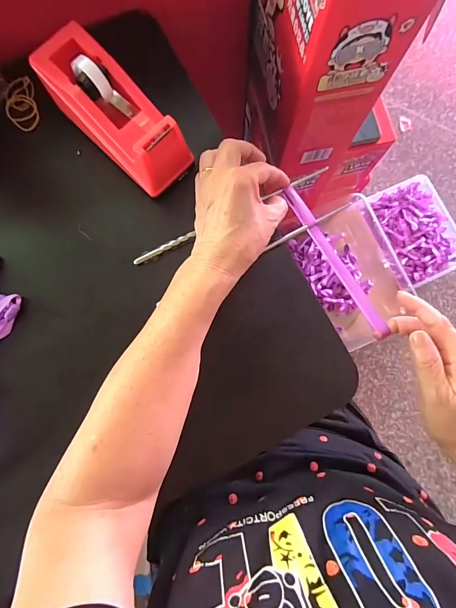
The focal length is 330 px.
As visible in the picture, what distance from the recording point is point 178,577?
238mm

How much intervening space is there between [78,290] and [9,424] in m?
0.15

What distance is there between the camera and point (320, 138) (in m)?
0.46

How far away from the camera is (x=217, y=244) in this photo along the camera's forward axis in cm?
28.0

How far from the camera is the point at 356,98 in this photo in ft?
1.28

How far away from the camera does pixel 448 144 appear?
1221mm

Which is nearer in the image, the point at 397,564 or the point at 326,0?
the point at 397,564

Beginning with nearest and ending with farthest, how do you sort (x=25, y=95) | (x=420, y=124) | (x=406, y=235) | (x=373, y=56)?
(x=373, y=56), (x=25, y=95), (x=406, y=235), (x=420, y=124)

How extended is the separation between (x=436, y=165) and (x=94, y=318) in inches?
52.42

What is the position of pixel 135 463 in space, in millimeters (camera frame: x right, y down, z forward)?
(-71, 122, 253)

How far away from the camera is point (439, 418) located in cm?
27.7

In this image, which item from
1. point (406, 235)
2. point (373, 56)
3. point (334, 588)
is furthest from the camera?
point (406, 235)

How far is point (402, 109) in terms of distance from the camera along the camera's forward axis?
4.141 feet

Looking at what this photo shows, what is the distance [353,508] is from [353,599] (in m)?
0.07

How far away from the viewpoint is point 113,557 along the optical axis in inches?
8.89

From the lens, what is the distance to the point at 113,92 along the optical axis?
0.979ft

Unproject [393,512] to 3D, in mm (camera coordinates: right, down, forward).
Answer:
(130, 163, 259)

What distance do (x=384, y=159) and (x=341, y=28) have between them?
1074 millimetres

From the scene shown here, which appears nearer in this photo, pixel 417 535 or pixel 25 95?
pixel 417 535

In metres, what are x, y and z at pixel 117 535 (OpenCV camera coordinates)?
(-0.080, 0.167, 0.239)

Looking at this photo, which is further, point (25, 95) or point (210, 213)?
point (25, 95)

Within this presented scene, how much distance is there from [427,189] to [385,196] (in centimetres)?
14.3

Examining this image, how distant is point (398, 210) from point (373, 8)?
0.83 m
